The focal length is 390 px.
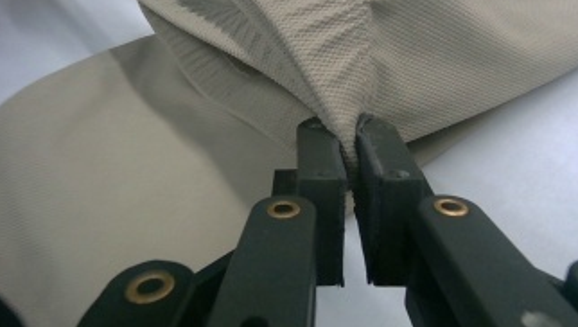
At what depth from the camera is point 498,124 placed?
148 millimetres

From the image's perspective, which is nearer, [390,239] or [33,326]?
[390,239]

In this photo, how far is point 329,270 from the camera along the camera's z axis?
80 millimetres

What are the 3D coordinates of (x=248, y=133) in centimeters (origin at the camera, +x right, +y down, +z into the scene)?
(-1.5, -1.1, 14.5)

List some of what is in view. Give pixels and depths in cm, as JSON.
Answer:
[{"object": "garment", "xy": [474, 24], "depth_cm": 11.9}]

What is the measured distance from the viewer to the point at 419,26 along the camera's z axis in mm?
111

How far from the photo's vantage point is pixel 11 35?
0.188 meters

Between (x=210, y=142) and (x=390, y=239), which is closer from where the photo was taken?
(x=390, y=239)

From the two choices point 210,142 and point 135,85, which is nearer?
point 210,142

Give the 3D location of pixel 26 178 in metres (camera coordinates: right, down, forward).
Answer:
(-0.095, 0.006, 0.148)

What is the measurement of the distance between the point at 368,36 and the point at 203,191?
0.240ft

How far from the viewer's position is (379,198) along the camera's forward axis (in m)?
0.077

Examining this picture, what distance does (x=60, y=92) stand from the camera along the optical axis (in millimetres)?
168

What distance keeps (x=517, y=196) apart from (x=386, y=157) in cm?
7.7

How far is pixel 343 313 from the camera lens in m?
0.115

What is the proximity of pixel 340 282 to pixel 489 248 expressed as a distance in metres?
0.032

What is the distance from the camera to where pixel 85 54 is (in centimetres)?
17.9

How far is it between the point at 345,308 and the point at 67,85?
0.144 metres
